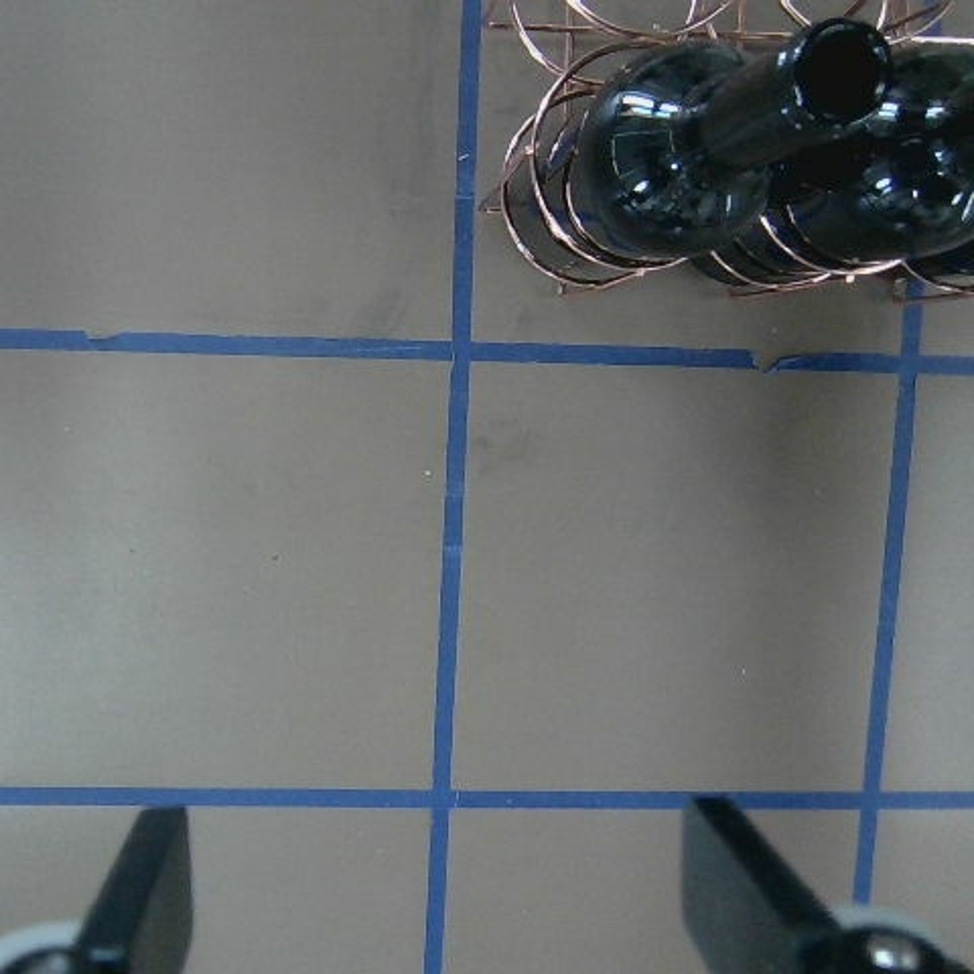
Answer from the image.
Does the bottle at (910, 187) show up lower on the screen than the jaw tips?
no
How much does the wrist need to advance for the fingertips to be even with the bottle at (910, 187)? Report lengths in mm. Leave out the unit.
166
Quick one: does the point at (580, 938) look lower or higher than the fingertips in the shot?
lower
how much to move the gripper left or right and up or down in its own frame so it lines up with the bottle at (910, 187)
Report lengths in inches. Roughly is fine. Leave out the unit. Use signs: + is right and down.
[7, -6]
